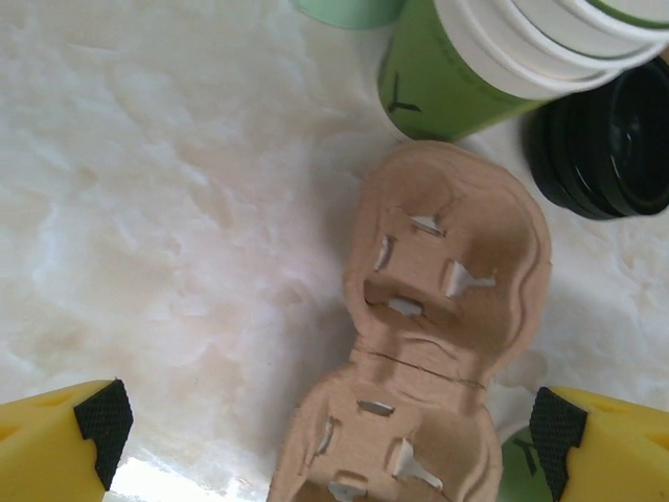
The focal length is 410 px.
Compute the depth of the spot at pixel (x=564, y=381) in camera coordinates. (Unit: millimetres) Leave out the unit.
258
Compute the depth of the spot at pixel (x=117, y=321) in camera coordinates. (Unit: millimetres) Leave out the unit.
205
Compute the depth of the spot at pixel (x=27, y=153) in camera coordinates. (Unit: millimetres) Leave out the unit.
202
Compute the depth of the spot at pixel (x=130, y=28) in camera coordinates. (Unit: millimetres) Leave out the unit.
217
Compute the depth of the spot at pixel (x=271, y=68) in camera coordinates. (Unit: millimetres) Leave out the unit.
232
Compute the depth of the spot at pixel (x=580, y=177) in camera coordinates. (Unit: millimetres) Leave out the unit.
227
